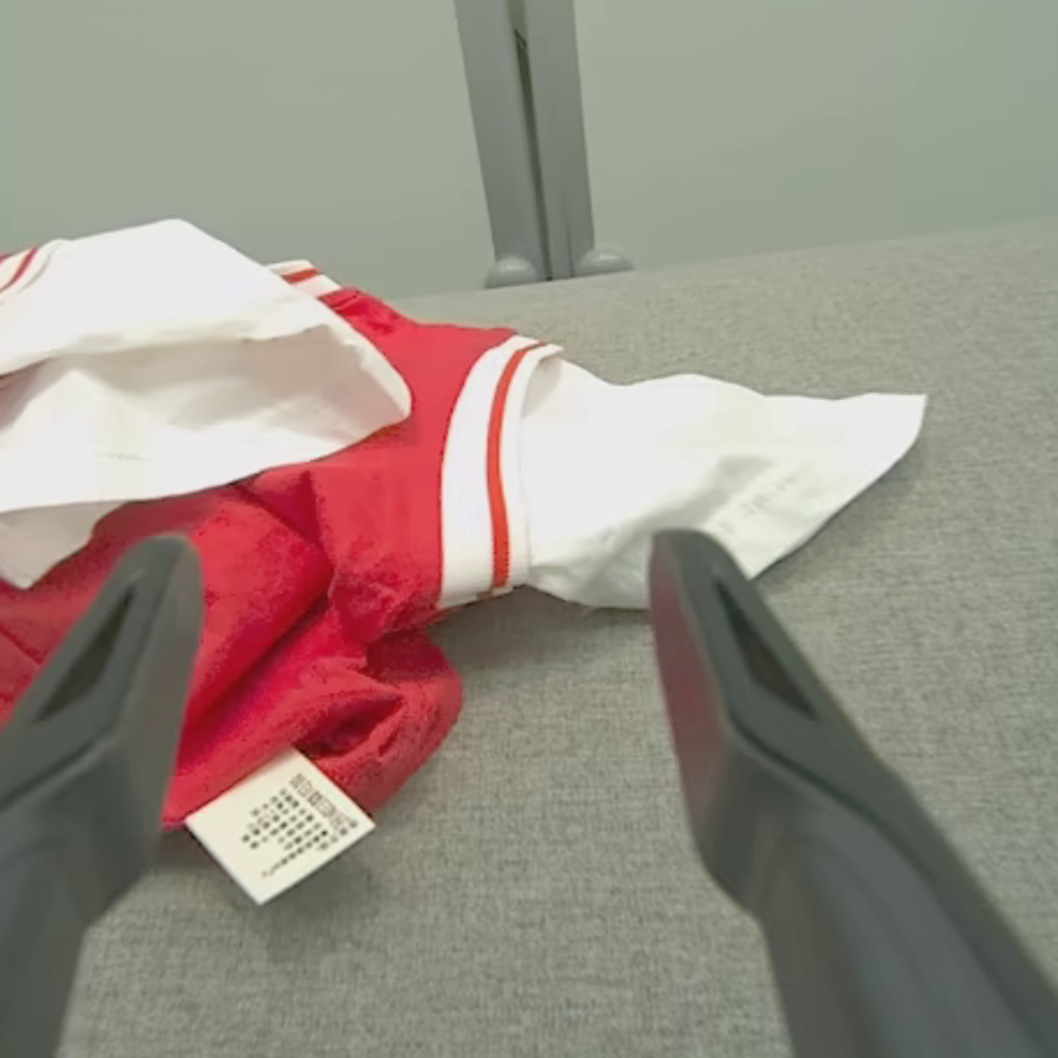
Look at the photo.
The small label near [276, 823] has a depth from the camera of 22 centimetres.
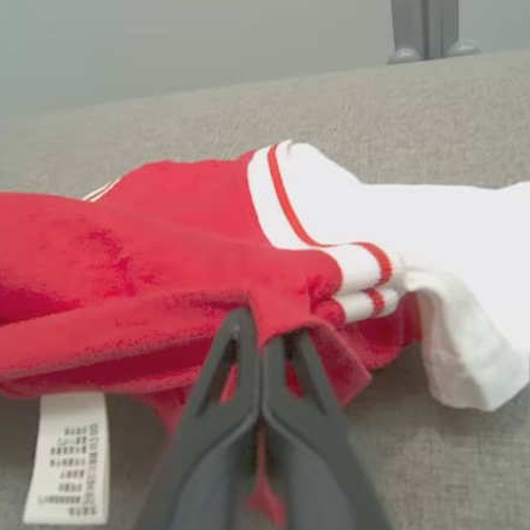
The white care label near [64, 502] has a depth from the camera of 14 centimetres.
